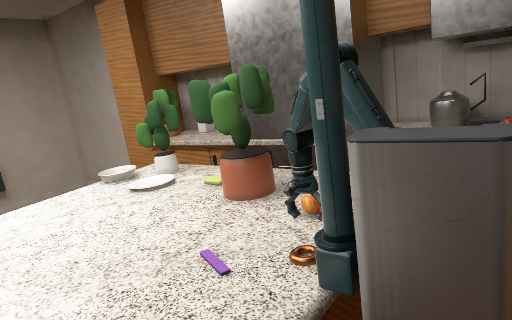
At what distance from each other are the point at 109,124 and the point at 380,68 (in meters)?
4.306

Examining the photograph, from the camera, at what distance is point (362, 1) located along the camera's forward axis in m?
2.353

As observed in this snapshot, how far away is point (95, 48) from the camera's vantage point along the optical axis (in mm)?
5205

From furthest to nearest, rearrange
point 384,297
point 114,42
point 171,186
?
point 114,42
point 171,186
point 384,297

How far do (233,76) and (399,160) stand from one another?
4.209 feet

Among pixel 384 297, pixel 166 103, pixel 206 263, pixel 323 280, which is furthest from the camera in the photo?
pixel 166 103

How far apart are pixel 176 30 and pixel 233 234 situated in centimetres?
288.3

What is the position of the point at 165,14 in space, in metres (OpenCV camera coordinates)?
(-0.907, -1.457, 3.541)

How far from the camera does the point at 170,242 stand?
3.888ft

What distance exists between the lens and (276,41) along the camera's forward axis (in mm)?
2573

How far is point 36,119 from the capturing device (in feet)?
18.773

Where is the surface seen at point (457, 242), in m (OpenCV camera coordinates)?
(0.247, 0.101, 0.433)

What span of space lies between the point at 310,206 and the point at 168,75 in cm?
322.1

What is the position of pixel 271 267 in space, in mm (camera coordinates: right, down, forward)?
(41, 286, 941)

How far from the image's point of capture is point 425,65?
2.538 meters

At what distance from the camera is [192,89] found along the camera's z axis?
1.466m

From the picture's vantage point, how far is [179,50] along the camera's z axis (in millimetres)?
3559

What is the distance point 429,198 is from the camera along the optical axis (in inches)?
17.27

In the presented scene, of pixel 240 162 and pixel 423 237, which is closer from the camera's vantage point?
pixel 423 237

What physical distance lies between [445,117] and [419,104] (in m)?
0.389

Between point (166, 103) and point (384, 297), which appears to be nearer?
point (384, 297)

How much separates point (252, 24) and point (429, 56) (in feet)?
4.255

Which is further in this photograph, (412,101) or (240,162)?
(412,101)
